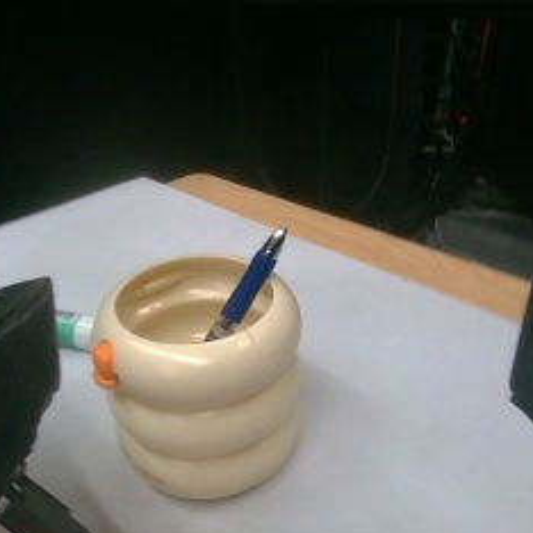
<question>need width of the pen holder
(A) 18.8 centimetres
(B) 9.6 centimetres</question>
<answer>(B) 9.6 centimetres</answer>
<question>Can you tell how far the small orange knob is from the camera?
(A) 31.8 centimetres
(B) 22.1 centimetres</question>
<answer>(B) 22.1 centimetres</answer>
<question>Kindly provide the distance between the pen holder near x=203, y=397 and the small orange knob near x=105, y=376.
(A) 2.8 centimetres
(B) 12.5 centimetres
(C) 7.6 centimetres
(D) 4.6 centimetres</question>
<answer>(D) 4.6 centimetres</answer>
